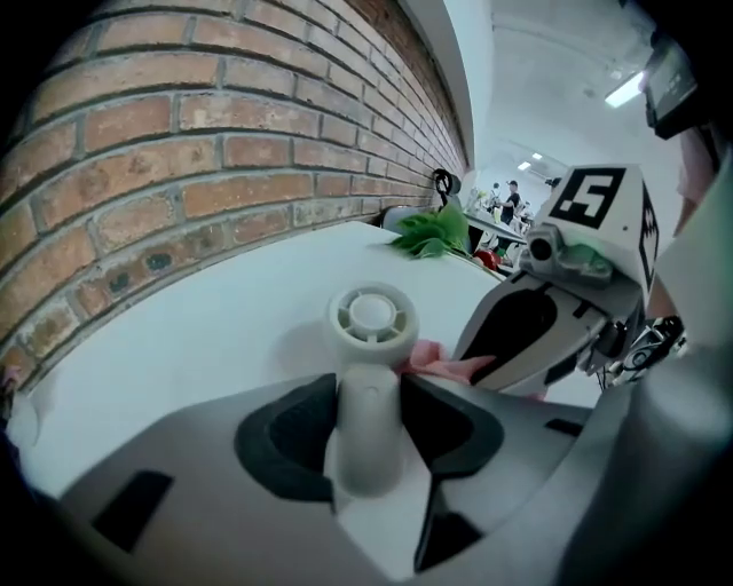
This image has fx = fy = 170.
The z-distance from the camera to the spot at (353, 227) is 42 centimeters.
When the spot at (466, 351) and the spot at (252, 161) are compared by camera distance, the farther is the spot at (252, 161).
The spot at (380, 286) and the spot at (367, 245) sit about 23 centimeters from each other.
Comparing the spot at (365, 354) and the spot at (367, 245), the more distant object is the spot at (367, 245).
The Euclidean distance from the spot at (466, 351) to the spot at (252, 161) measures 35 centimeters.
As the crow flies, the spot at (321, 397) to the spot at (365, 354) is 4 centimeters.
